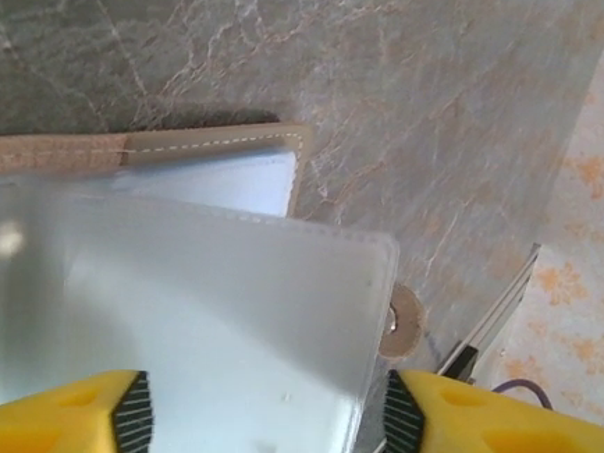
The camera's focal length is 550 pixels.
Input: i need the depth for the point at (568, 165)
A. 0.427m
B. 0.304m
C. 0.600m
Output: C
Input: Which is the far one, the point at (42, 428) or the point at (368, 206)?
A. the point at (368, 206)
B. the point at (42, 428)
Output: A
Input: Depth to the point at (600, 130), please.
A. 0.966m
B. 0.572m
Output: B
